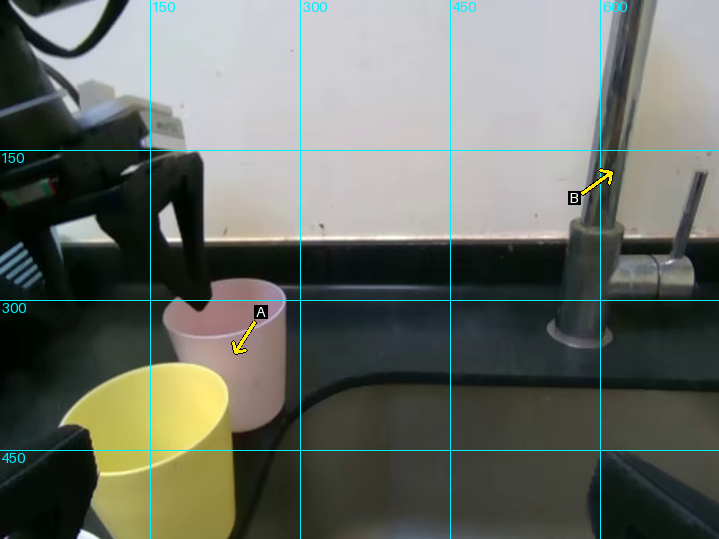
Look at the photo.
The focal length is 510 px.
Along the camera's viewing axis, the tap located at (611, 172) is 34 centimetres out.
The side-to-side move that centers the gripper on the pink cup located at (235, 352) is 7 centimetres to the left.
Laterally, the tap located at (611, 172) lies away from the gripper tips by 18 centimetres to the right.
